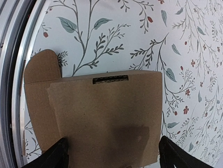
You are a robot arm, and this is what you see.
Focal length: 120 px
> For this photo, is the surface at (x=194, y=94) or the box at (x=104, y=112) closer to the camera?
The box at (x=104, y=112).
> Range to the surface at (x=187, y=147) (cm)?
22 centimeters.
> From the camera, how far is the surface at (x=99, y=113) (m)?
0.10 meters.
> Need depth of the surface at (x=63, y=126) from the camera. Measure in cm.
9 centimeters.
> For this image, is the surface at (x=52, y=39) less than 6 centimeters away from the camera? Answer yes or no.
No.
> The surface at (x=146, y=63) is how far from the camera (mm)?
169 millimeters.
